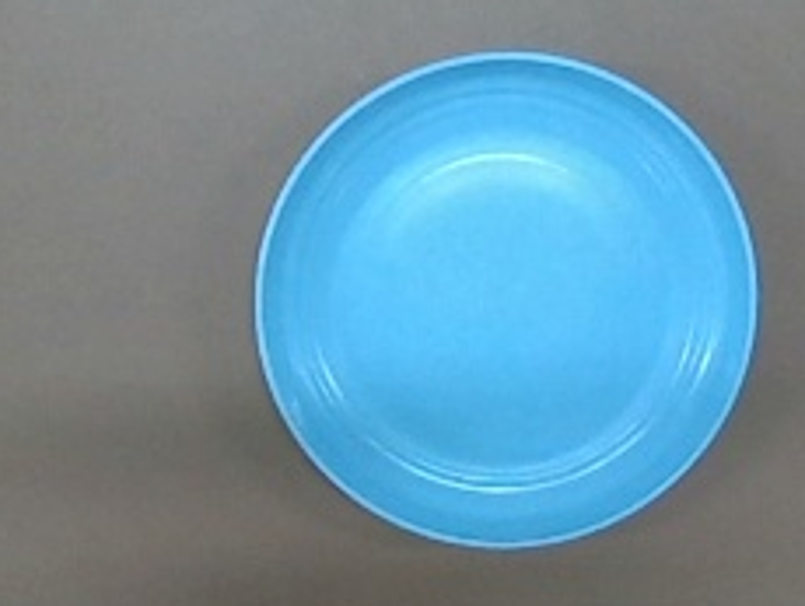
Operator: Give me the width of the blue plate at x=505, y=285, please. Tell me briefly.
Robot: 19.5 centimeters or so.
Operator: Along the viewing direction, how far away is the blue plate at x=505, y=285? Answer in a sentence.
Robot: That's 55.2 centimeters.
